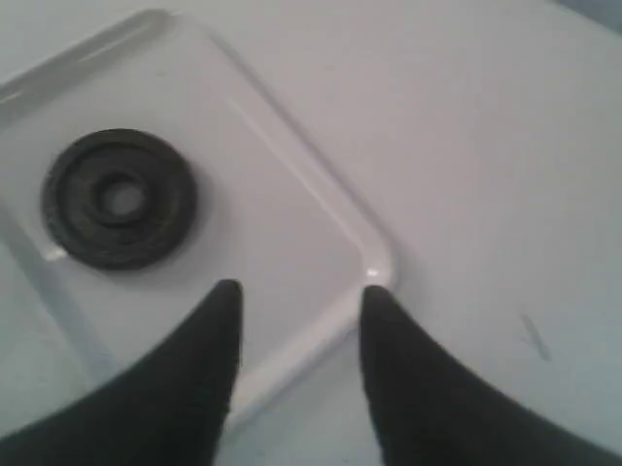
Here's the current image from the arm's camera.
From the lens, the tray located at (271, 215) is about 34.1cm away.
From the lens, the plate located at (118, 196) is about 32.0cm away.
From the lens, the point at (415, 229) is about 34.1cm away.
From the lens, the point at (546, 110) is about 38.8cm away.
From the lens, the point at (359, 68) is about 39.7cm away.
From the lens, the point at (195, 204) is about 32.3cm away.
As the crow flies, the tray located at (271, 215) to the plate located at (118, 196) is 10.3cm.
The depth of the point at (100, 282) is 31.9cm.
